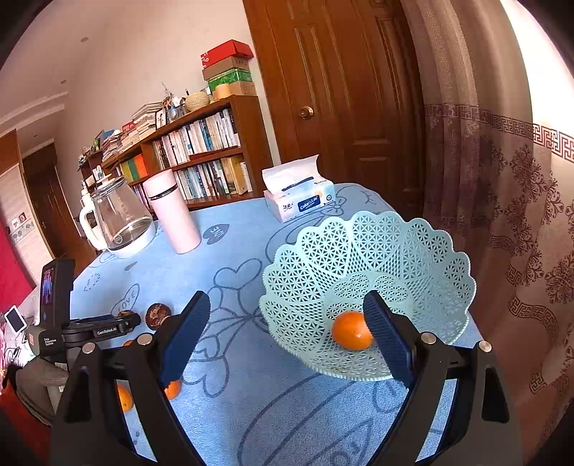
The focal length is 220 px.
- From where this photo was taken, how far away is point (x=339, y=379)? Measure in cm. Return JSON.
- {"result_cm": 16.2}
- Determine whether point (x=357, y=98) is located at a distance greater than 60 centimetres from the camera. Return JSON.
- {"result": true}
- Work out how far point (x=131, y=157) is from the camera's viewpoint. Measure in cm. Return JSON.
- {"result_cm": 143.4}
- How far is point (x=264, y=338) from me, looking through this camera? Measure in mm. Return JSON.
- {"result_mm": 218}
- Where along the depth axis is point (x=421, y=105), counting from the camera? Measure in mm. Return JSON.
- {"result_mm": 766}
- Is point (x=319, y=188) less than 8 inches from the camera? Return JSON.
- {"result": false}
